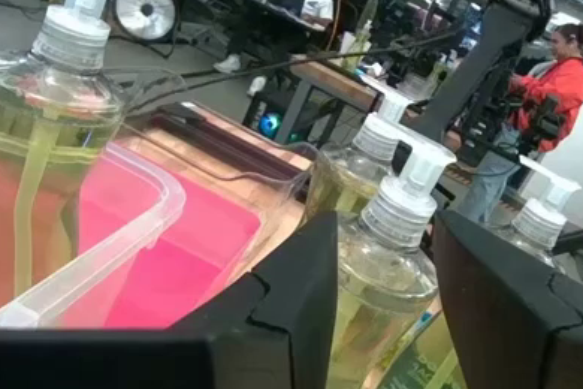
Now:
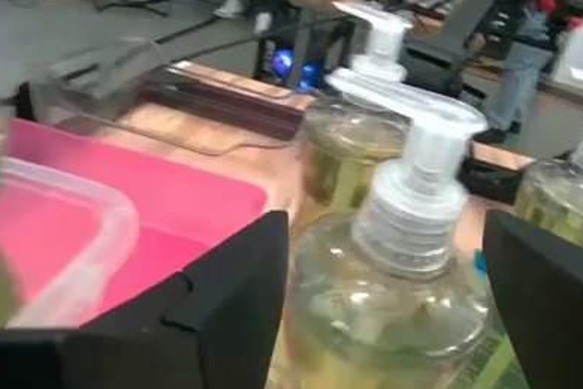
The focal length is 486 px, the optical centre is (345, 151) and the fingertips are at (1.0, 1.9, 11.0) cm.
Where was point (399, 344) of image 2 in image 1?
[382, 285]
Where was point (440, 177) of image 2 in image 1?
[423, 189]
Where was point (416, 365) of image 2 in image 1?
[389, 301]
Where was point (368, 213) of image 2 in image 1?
[373, 203]
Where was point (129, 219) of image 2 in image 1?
[180, 196]
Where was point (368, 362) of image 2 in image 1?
[360, 293]
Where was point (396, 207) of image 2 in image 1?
[393, 199]
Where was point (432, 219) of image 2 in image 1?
[415, 211]
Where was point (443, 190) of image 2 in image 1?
[423, 197]
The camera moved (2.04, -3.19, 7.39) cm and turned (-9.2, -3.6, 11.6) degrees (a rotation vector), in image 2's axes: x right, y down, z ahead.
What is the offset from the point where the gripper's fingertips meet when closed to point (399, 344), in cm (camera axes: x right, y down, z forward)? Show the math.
Match in image 1: (382, 285)
Lens distortion: small
Without the rotation = (382, 285) rotated by (9.2, 3.6, -11.6) degrees = (429, 192)
Shift in y = 192 - 344 = -152 px
Pixels from centre = 192 - 151 = 41 px
Depth = (focal length · move down - pixels from centre · move ahead) / shift = (486 · (-3.19) - 41 · 7.39) / (-152) = (-1550.34 - 302.99) / (-152) = -1853.33 / (-152) = 12.2 cm
Right of the camera = (x - centre x) · depth / focal length = (399 - 345) · 12.2 / 486 = 1.4 cm
Down from the camera = (y - centre y) · depth / focal length = (344 - 151) · 12.2 / 486 = 4.8 cm
Offset = (right, down, depth) - fingertips = (1.4, 4.8, 12.2) - (1.0, 1.9, 11.0) = (0.4, 2.9, 1.2) cm
Is that point where the fingertips would close? no
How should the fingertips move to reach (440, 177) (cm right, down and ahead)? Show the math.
Match in image 1: (423, 189)
Lens distortion: small
Without the rotation = (423, 189) rotated by (9.2, 3.6, -11.6) degrees = (453, 91)
Shift in y = 91 - 177 = -86 px
Pixels from centre = 91 - 151 = -60 px
Depth = (focal length · move down - pixels from centre · move ahead) / shift = (486 · (-3.19) - (-60) · 7.39) / (-86) = (-1550.34 - (-443.4)) / (-86) = -1106.94 / (-86) = 12.9 cm
Right of the camera = (x - centre x) · depth / focal length = (440 - 345) · 12.9 / 486 = 2.5 cm
Down from the camera = (y - centre y) · depth / focal length = (177 - 151) · 12.9 / 486 = 0.7 cm
Offset = (right, down, depth) - fingertips = (2.5, 0.7, 12.9) - (1.0, 1.9, 11.0) = (1.5, -1.2, 1.9) cm
Is that point where the fingertips would close? no
